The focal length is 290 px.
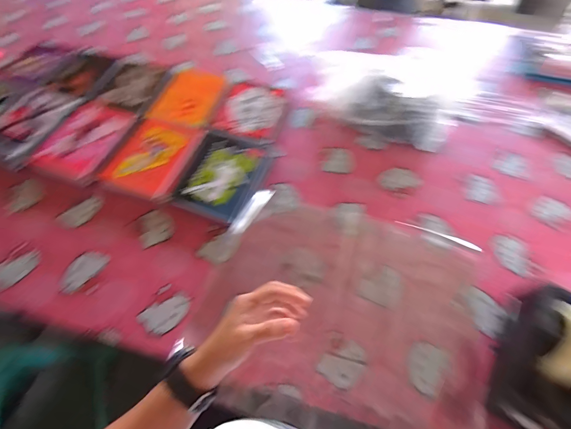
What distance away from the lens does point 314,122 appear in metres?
0.720

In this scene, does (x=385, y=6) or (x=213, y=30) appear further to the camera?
(x=385, y=6)

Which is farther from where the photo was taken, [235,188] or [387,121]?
[387,121]

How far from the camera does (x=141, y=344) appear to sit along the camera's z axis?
1.591ft

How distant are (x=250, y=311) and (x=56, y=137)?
69.4 cm

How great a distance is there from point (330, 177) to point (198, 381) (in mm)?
509

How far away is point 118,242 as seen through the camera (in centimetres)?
57.9

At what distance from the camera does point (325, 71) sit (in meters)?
0.778

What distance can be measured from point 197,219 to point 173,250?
0.077 meters

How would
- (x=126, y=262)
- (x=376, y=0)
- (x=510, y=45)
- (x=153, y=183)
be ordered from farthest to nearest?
1. (x=376, y=0)
2. (x=510, y=45)
3. (x=153, y=183)
4. (x=126, y=262)

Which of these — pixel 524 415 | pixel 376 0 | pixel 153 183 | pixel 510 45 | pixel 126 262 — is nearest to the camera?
pixel 524 415

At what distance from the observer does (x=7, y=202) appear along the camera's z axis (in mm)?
629

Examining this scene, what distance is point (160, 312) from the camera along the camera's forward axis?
512 mm

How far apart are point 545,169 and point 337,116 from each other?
0.500 metres

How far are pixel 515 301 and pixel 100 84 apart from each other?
1.081 metres

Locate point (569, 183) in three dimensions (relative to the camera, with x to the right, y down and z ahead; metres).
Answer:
(0.644, -0.070, 0.676)

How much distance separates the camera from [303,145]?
696mm

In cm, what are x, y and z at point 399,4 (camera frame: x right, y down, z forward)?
(65.4, -120.8, 167.2)

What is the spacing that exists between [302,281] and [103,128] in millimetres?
624

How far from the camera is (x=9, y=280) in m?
0.535

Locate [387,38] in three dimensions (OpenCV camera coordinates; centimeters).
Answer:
(34.4, -59.5, 98.0)

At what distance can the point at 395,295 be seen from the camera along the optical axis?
0.537m
